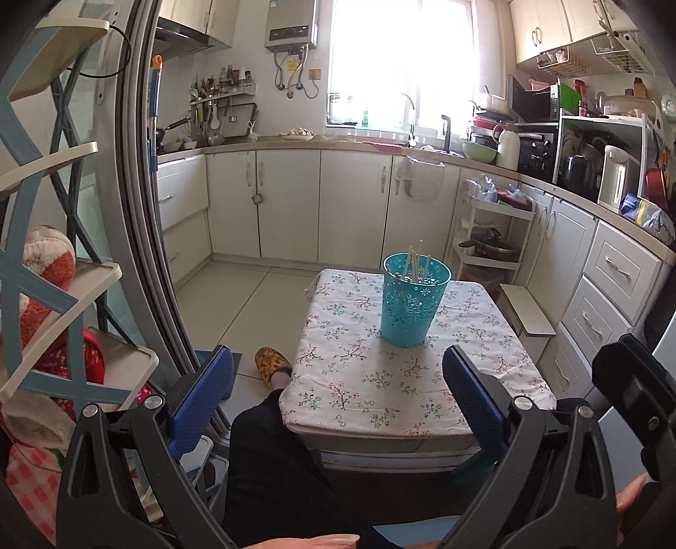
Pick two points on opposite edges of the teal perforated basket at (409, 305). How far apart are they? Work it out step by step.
True size ≈ 10.8 cm
Edge pixels: (382, 299), (439, 301)
Apparent size = √((439 - 382)² + (301 - 299)²) = 57 px
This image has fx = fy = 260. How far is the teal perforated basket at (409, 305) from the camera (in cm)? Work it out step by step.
Distance from the camera = focal length · true size / apparent size = 260 · 10.8 / 57 = 49.3 cm
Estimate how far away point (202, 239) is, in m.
1.488
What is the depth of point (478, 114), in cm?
125.6
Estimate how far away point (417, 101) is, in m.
1.512
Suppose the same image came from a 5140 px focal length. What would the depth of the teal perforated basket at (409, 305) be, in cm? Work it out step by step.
Distance from the camera = focal length · true size / apparent size = 5140 · 10.8 / 57 = 973.9 cm
